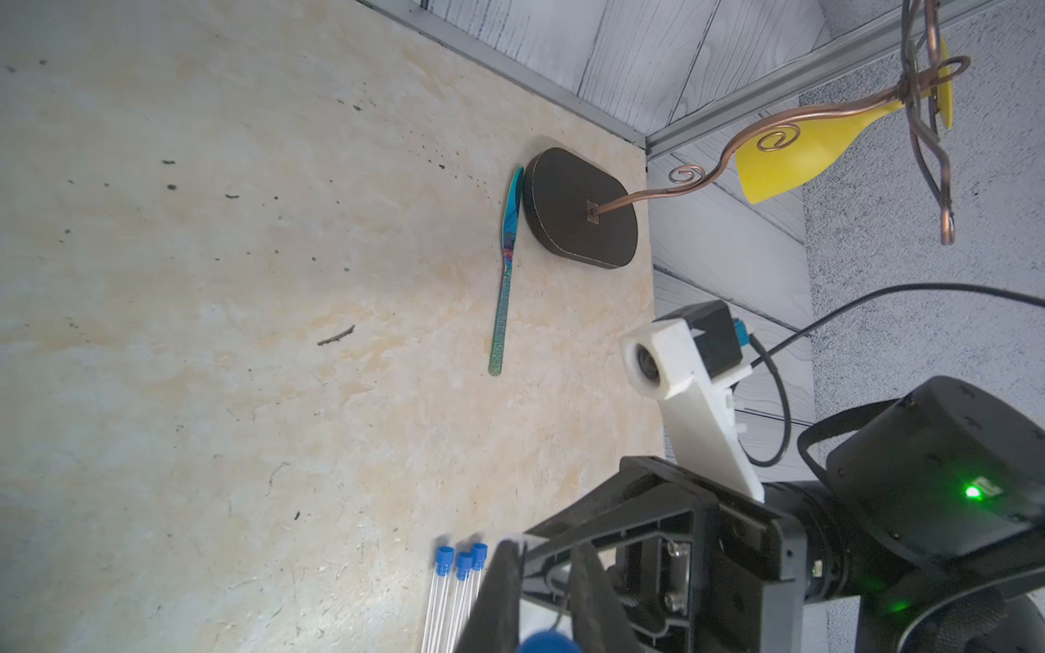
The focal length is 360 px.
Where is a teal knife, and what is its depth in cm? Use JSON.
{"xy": [509, 225], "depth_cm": 40.4}
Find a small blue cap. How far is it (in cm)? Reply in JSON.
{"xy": [462, 556], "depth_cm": 34.9}
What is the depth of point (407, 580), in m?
0.32
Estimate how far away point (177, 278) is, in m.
0.22
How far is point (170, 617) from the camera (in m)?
0.21
